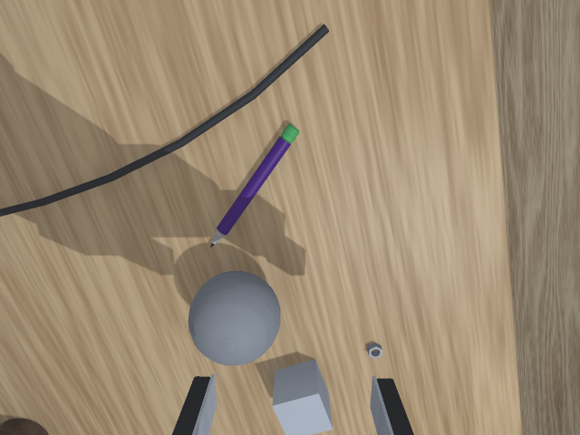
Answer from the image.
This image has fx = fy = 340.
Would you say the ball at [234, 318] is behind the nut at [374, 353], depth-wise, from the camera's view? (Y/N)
N
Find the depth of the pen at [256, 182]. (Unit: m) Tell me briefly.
Seen from the camera, the pen at [256, 182] lies at a depth of 0.205m.
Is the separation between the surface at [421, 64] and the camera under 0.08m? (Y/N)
N
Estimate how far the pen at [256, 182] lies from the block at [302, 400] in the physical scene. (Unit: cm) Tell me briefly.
Straight-line distance, the block at [302, 400] to the pen at [256, 182]: 14.7cm.
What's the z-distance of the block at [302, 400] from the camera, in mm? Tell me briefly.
The block at [302, 400] appears at a camera distance of 224mm.
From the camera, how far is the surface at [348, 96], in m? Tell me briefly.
The distance from the camera to the surface at [348, 96] is 0.198m.
